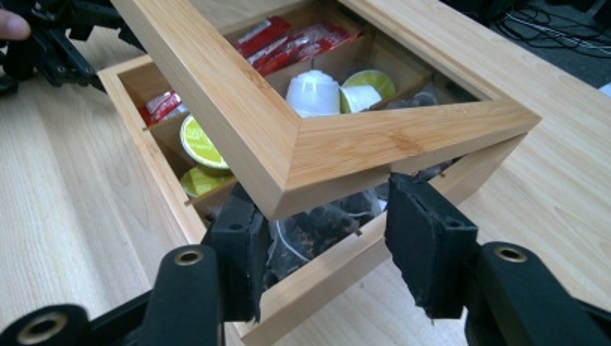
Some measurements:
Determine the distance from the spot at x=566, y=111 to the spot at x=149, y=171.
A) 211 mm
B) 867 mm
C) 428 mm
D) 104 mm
C) 428 mm

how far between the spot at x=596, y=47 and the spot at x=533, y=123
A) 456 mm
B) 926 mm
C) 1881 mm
C) 1881 mm

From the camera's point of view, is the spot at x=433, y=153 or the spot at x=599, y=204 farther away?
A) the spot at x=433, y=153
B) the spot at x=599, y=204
B) the spot at x=599, y=204

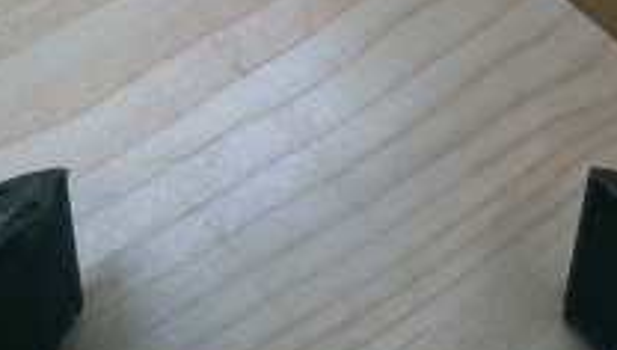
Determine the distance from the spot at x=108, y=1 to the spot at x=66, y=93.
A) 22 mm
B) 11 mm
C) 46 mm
A) 22 mm

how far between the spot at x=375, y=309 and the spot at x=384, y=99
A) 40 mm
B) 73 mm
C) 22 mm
A) 40 mm

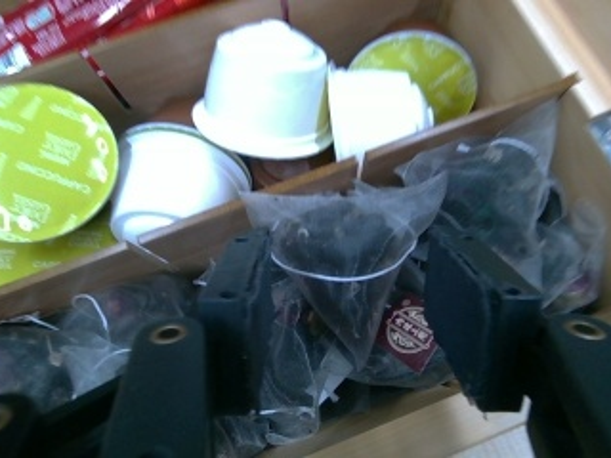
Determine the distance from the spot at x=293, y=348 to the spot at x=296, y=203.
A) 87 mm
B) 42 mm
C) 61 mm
B) 42 mm

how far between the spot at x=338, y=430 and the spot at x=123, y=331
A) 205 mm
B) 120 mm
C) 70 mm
C) 70 mm

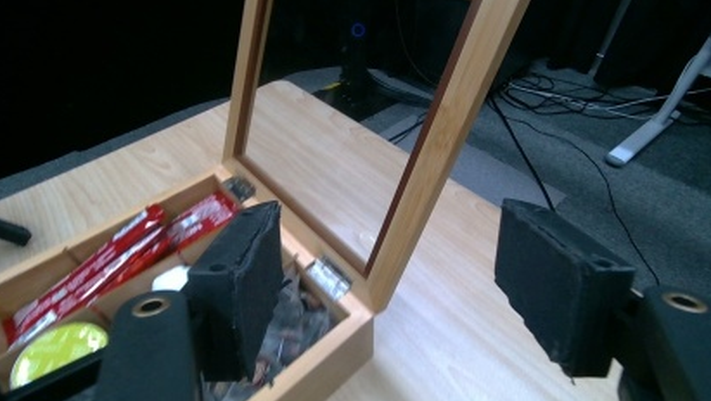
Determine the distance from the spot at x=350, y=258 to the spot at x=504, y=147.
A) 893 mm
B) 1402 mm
B) 1402 mm

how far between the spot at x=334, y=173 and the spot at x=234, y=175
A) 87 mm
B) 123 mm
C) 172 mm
B) 123 mm

